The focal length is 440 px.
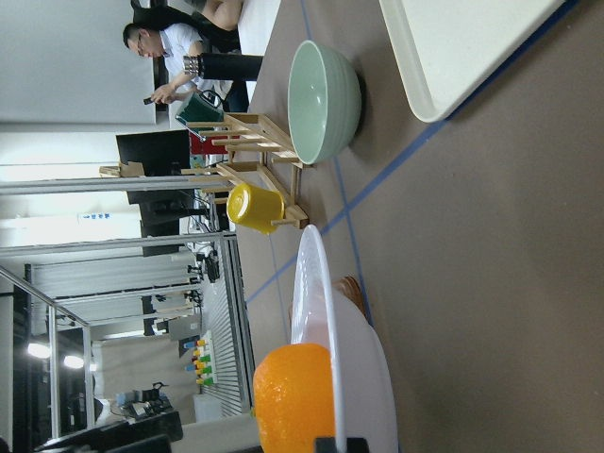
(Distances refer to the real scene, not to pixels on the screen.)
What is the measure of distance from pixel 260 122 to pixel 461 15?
0.599 m

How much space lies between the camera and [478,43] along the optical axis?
1.019ft

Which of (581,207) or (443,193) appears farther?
(443,193)

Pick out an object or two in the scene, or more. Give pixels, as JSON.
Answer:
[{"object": "orange", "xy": [293, 396]}]

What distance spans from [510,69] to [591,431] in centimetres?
22.9

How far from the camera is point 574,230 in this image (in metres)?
0.255

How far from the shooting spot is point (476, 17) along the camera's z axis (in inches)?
12.23

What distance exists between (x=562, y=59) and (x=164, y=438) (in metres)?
0.337

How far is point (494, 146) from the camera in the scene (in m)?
0.311

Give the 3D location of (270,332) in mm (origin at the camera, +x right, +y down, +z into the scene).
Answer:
(-74, 249, 1007)

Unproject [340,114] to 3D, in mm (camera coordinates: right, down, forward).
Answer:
(39, -114, 450)

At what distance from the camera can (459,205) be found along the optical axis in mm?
351

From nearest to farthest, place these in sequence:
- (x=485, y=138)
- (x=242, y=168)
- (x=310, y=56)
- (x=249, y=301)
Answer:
1. (x=485, y=138)
2. (x=310, y=56)
3. (x=242, y=168)
4. (x=249, y=301)

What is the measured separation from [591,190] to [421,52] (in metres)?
0.194

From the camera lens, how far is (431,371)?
0.407 m

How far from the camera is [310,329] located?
1.028 feet

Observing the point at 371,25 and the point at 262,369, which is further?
the point at 371,25

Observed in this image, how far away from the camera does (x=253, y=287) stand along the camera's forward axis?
1.155 m
